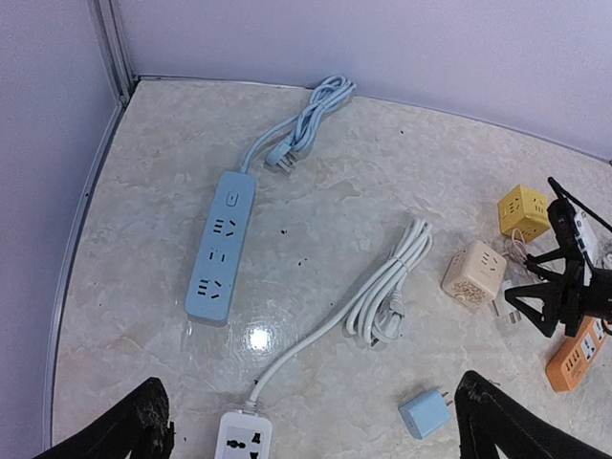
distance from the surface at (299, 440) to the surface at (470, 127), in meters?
0.56 meters or so.
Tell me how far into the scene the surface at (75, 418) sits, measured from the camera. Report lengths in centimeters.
About 26 centimeters from the camera.
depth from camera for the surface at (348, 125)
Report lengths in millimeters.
Somewhere near 492 millimeters.
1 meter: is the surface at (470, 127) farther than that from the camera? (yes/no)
No
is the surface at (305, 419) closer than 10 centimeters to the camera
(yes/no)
No
